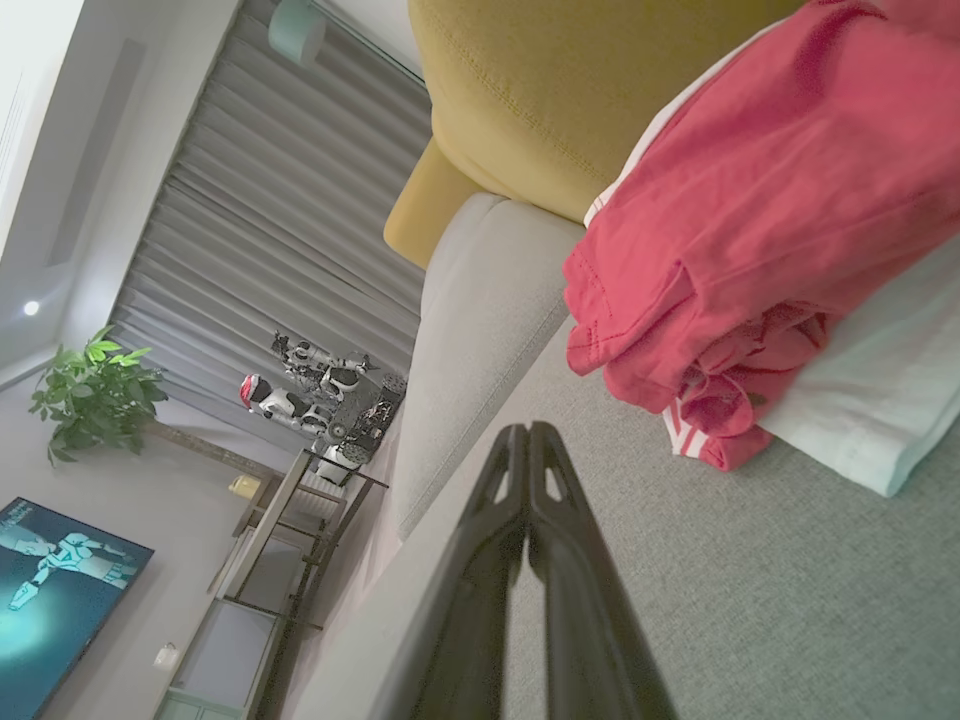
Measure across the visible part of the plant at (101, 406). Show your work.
Physical size ≈ 65.4 cm
Edge pixels: (79, 350), (118, 448)
Apparent size = √((118 − 79)² + (448 − 350)²) = 105 px
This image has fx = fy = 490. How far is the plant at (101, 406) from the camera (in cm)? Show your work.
Depth = focal length × physical size / apparent size = 490 × 65.4 / 105 = 305.2 cm
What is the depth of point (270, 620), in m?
2.541
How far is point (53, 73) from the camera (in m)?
2.284
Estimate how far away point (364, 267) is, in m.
3.749
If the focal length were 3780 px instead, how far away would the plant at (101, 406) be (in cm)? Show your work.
Depth = focal length × physical size / apparent size = 3780 × 65.4 / 105 = 2354.4 cm
